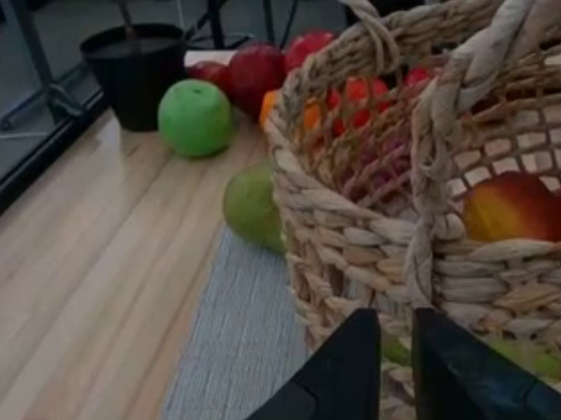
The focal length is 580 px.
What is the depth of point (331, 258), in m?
0.210
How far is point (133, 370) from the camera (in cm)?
40.0
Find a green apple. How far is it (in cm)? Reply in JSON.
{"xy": [197, 129], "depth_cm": 60.8}
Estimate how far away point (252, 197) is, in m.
0.473
